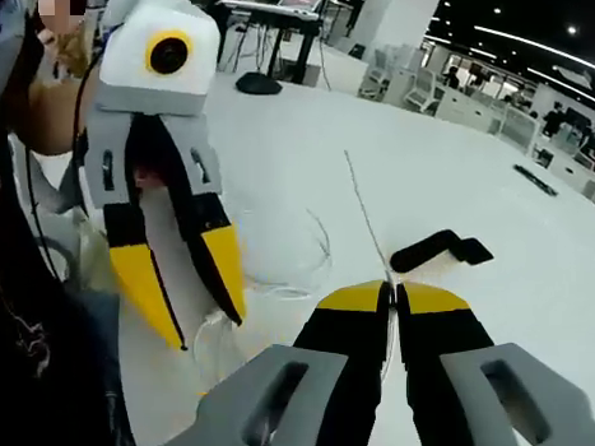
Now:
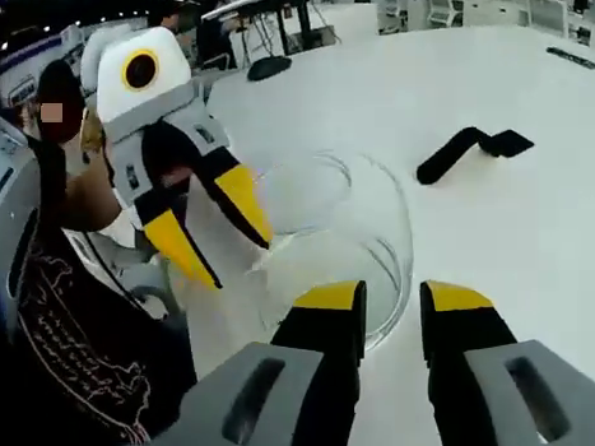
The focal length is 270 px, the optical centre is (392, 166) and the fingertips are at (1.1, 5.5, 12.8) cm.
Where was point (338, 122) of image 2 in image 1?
[319, 177]
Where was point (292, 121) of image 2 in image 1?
[272, 155]
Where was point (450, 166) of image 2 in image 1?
[425, 260]
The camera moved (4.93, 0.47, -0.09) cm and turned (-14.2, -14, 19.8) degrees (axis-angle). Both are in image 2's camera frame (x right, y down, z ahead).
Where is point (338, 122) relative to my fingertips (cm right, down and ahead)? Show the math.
Match in image 1: (319, 177)
Lens distortion: small
With the camera's turn undone = (319, 177) rotated by (14.2, 14, -19.8) degrees = (382, 124)
Parallax in x = 382 - 338 = 44 px
Pixels from centre = 382 - 392 = -10 px
Depth = (focal length * move right - pixels from centre * move ahead) / parallax = (270 * 4.93 - (-10) * (-0.09)) / 44 = (1331.1 - 0.9) / 44 = 1330.2 / 44 = 30.2 cm
Right of the camera: about -6.2 cm
Down from the camera: about -5.0 cm
Offset = (right, down, depth) - fingertips = (-6.2, -5.0, 30.2) - (1.1, 5.5, 12.8) = (-7.3, -10.5, 17.4) cm
Between the fingers? no
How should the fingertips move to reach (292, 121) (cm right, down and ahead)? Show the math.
Match in image 1: (272, 155)
Lens distortion: small
With the camera's turn undone = (272, 155) rotated by (14.2, 14, -19.8) degrees = (334, 119)
Parallax in x = 334 - 292 = 42 px
Pixels from centre = 334 - 392 = -58 px
Depth = (focal length * move right - pixels from centre * move ahead) / parallax = (270 * 4.93 - (-58) * (-0.09)) / 42 = (1331.1 - 5.22) / 42 = 1325.88 / 42 = 31.6 cm
Right of the camera: about -12.5 cm
Down from the camera: about -5.6 cm
Offset = (right, down, depth) - fingertips = (-12.5, -5.6, 31.6) - (1.1, 5.5, 12.8) = (-13.6, -11.1, 18.8) cm
Between the fingers? no
